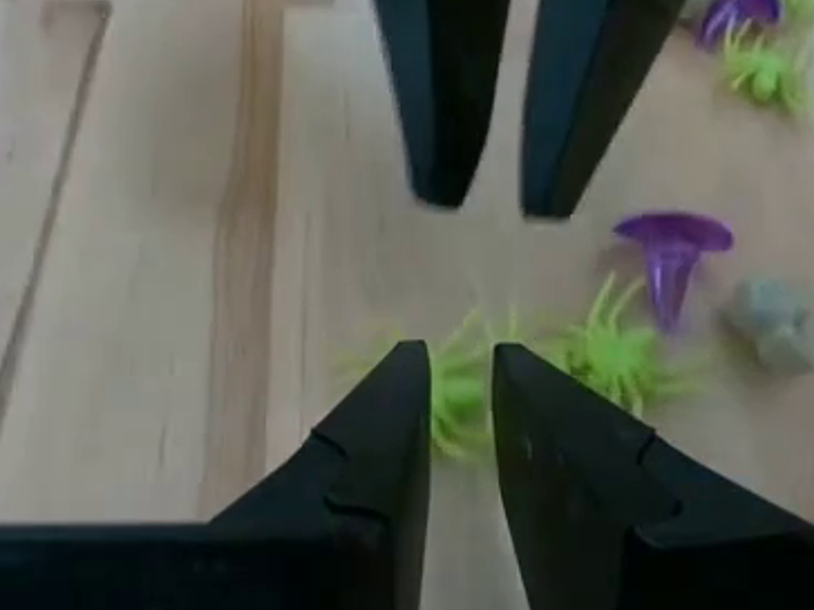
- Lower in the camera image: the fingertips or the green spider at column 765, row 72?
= the fingertips
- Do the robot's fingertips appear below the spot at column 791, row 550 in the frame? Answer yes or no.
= no
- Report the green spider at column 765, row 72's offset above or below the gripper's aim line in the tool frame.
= 3.5 centimetres up
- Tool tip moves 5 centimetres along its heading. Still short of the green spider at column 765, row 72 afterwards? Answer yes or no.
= yes
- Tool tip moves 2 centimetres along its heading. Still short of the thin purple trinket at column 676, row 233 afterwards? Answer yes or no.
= yes
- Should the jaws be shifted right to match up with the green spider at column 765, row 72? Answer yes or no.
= yes
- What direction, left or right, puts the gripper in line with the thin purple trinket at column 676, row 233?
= right
